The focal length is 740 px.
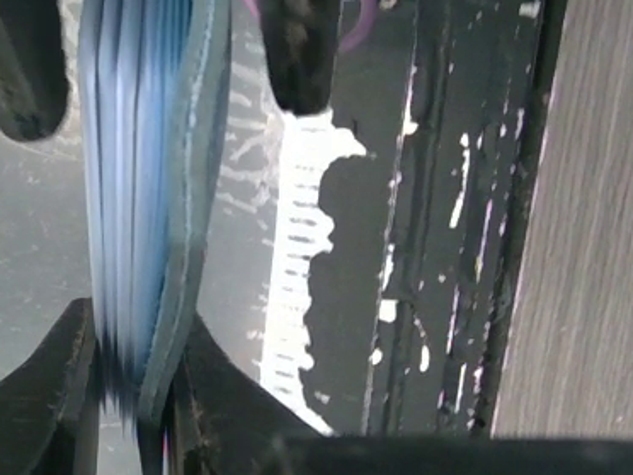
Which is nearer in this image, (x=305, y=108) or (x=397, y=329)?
(x=305, y=108)

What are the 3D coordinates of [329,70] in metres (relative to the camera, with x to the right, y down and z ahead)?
(0.001, -0.016, 0.074)

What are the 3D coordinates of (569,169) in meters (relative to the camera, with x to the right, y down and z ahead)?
(0.125, -0.035, 0.413)

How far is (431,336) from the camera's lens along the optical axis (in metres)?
0.45

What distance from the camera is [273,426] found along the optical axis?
0.08m

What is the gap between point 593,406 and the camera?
429mm

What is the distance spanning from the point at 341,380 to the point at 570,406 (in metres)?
0.12

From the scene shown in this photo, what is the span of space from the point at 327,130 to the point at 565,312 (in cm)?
15.9

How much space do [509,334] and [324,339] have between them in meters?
0.10

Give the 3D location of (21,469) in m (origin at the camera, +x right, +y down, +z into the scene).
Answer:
(-0.025, 0.020, 0.060)

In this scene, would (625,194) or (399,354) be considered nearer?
(625,194)

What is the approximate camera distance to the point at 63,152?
0.50 m

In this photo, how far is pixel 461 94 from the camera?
0.42 meters

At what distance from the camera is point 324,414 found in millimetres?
471

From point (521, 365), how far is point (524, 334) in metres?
0.02

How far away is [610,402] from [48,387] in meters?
0.39

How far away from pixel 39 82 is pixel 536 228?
0.38 meters

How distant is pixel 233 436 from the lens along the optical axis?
0.257 feet

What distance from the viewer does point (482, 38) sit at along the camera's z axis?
0.41m

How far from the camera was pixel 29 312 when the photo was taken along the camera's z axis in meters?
0.53

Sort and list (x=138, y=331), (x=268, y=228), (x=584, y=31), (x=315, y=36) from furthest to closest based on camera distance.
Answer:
(x=268, y=228) > (x=584, y=31) > (x=138, y=331) > (x=315, y=36)

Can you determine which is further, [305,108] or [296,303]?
[296,303]

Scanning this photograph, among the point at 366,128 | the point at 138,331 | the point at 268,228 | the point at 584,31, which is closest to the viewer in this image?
the point at 138,331
